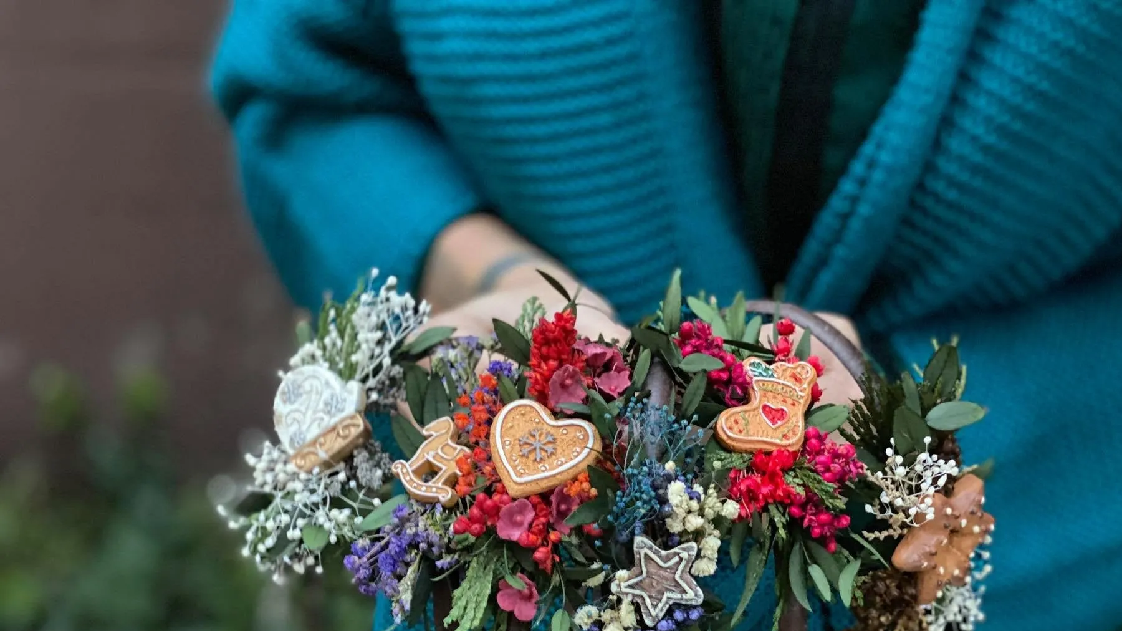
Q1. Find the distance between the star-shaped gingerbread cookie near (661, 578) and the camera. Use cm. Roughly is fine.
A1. roughly 63 centimetres

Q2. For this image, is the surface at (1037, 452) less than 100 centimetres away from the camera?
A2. yes

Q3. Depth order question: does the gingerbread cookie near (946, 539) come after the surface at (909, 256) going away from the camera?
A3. no

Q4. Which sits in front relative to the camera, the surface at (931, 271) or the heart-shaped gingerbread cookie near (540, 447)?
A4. the heart-shaped gingerbread cookie near (540, 447)

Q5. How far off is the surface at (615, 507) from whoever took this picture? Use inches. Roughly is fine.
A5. roughly 25 inches

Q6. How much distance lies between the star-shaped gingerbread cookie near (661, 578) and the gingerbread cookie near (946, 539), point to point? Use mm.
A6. roughly 125 millimetres

